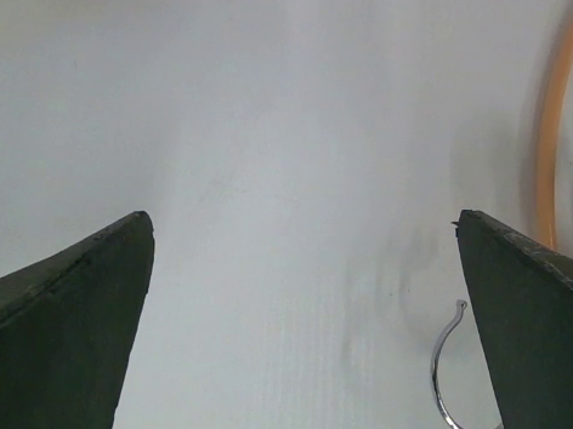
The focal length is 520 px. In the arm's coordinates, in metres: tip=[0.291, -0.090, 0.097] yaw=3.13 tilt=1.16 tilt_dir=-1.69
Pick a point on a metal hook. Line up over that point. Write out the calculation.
Metal hook: at (436, 376)
Going straight down, the gripper lands at: (258, 251)
Offset right in the picture ≈ 0.083 m
Offset up in the picture ≈ -0.055 m
Picture right, in the arm's axes = (cos(yaw), sin(yaw)) = (cos(3.13), sin(3.13)) = (-1.000, 0.012)
Picture up, in the arm's axes = (-sin(yaw), cos(yaw)) = (-0.012, -1.000)
Move = offset right × picture right + offset up × picture up = 0.083 × (-1.000, 0.012) + (-0.055) × (-0.012, -1.000) = (-0.082, 0.056) m
Target = tip + move = (0.291, -0.090) + (-0.082, 0.056) = (0.209, -0.034) m
Length of the move = √((-0.082)² + 0.056²) = 0.099 m
Lined up to begin with (within 0.02 m)? 0.099 ≥ 0.02, so no
